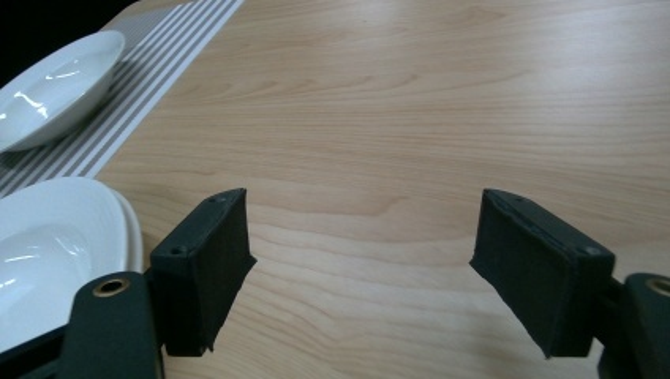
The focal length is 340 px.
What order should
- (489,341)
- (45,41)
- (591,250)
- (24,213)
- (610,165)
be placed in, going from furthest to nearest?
(45,41) > (24,213) > (610,165) > (489,341) > (591,250)

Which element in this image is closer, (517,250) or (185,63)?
(517,250)

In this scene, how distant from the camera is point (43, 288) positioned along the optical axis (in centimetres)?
20.2

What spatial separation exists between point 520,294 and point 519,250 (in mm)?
10

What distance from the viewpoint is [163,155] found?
27.6 centimetres

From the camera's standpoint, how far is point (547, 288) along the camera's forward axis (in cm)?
7.0

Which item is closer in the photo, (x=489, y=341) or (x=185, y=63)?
(x=489, y=341)

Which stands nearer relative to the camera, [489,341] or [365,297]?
[489,341]

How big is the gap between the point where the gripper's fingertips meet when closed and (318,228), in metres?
0.074

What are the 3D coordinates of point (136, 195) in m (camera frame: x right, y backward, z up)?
(-0.148, -0.256, -0.004)

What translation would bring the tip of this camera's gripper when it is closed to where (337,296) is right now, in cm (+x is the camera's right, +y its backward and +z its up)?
(-0.7, -4.4, -4.2)

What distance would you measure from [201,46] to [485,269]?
392mm

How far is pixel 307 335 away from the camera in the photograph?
0.151 metres

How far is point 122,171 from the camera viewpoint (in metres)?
0.282

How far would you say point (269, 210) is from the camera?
201 millimetres

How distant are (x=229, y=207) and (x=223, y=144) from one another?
18.4cm

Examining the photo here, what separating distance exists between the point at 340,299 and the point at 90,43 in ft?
1.532

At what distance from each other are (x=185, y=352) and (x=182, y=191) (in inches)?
7.34

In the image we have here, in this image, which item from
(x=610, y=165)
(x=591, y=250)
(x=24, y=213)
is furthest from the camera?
(x=24, y=213)

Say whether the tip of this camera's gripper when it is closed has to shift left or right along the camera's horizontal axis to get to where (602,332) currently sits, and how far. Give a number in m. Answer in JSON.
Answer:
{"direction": "right", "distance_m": 0.042}

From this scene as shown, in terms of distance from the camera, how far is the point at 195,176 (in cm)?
24.5

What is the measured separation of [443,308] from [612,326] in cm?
7.9

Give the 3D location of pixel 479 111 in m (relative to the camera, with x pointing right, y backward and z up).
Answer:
(0.081, -0.192, 0.044)

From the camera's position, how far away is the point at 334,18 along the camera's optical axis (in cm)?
31.5

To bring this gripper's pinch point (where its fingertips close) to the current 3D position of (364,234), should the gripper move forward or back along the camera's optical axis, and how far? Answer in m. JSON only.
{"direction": "forward", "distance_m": 0.059}

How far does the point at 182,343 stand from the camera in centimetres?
7.1

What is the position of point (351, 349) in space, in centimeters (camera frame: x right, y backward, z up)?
(0.7, -14.1, -6.6)
